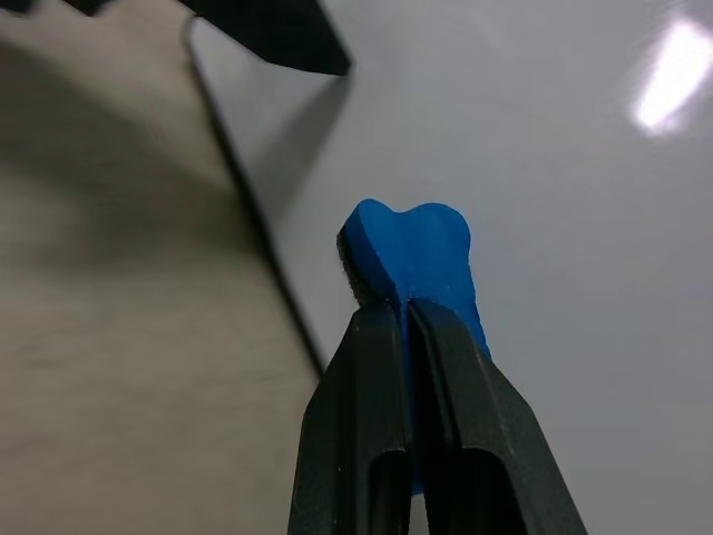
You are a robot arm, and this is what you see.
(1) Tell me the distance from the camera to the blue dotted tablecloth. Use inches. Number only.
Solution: No blue dotted tablecloth in this image.
(2) Locate an eraser and estimate the distance from the camera (inches).
Solution: [418, 251], 4.5 in
(3) Camera distance of point [111, 388]? Use inches. Number only.
Solution: 4.7
